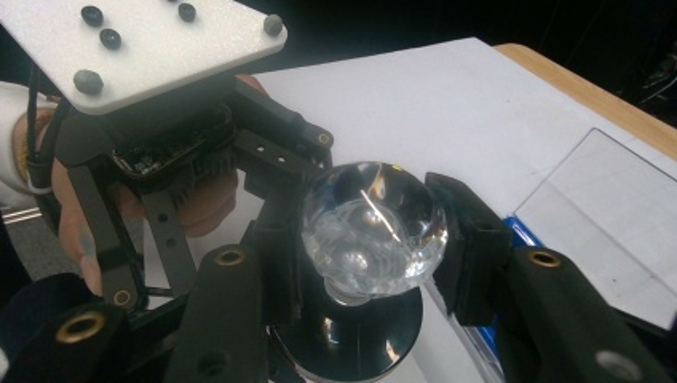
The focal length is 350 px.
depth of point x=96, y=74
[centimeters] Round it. 8
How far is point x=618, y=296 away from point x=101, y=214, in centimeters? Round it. 31
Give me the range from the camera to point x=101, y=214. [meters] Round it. 0.12
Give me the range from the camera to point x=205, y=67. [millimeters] 94
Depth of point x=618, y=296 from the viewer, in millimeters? 244
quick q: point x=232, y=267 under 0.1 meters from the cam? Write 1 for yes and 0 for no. 1
